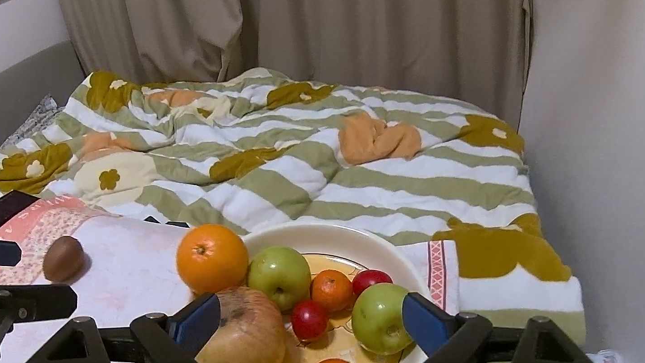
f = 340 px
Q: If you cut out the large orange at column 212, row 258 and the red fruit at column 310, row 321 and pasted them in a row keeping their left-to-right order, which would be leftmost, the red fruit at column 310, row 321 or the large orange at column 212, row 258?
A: the large orange
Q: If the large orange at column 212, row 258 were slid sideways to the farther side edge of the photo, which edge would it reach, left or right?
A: right
